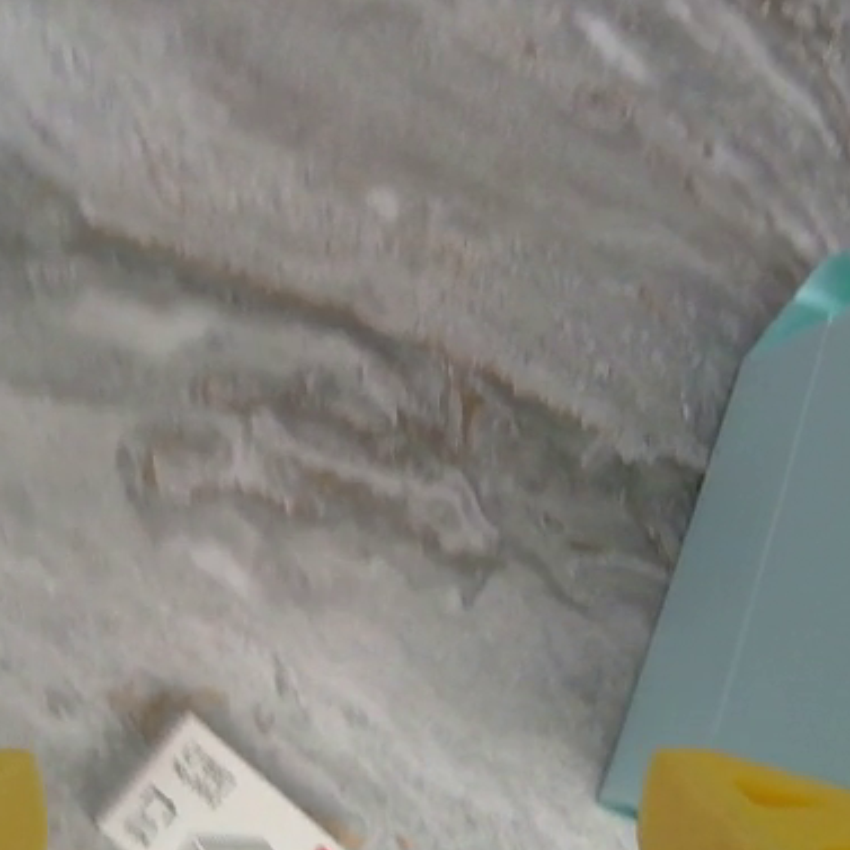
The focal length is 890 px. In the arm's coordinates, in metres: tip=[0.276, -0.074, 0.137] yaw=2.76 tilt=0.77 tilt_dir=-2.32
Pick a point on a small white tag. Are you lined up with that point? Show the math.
Small white tag: pixel (228, 844)
Spot straight below the gripper: (172, 749)
Offset right in the picture ≈ 0.013 m
Offset up in the picture ≈ -0.019 m
Picture right, in the arm's axes = (cos(yaw), sin(yaw)) = (cos(2.76), sin(2.76)) = (-0.928, 0.372)
Picture up, in the arm's axes = (-sin(yaw), cos(yaw)) = (-0.372, -0.928)
Move = offset right × picture right + offset up × picture up = 0.013 × (-0.928, 0.372) + (-0.019) × (-0.372, -0.928) = (-0.005, 0.022) m
Goal = tip + move = (0.276, -0.074) + (-0.005, 0.022) = (0.271, -0.052) m
Distance to move = √((-0.005)² + 0.022²) = 0.023 m
Lined up (within 0.02 m)? 0.023 ≥ 0.02, so no
